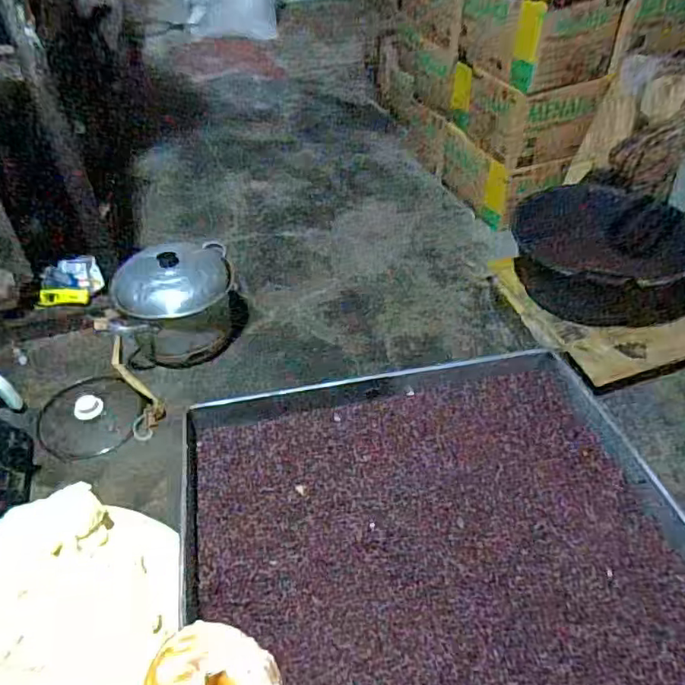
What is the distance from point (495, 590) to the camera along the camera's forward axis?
49.9cm

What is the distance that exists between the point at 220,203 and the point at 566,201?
1090 millimetres

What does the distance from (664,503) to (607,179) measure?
92.4cm

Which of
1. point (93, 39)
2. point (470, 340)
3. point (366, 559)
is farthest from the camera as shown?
point (93, 39)

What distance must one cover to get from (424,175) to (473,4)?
19.96 inches

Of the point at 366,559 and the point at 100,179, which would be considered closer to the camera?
the point at 366,559

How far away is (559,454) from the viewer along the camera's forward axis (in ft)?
2.10

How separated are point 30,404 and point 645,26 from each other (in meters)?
1.75

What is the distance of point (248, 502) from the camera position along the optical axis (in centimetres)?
58.3

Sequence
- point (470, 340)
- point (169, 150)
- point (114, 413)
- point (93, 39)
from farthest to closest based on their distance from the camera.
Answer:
point (169, 150)
point (93, 39)
point (470, 340)
point (114, 413)

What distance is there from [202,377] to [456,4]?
49.85 inches

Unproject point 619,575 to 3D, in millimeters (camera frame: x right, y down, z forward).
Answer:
(256, 215, 515)

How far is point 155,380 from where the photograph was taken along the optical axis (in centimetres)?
123.5

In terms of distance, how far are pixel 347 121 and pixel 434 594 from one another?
2144 millimetres

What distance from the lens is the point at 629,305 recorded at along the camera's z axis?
4.076 ft

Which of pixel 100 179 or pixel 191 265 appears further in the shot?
pixel 100 179

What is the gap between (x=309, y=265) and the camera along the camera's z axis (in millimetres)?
1552

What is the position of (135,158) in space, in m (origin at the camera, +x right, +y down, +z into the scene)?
(-0.678, -0.602, 1.827)

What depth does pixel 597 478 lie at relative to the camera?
0.60 meters

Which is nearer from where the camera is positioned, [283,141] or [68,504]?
[68,504]

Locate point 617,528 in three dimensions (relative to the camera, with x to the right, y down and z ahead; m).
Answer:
(0.270, 0.182, 0.550)

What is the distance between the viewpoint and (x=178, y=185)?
6.413ft

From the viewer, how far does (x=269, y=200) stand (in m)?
1.85
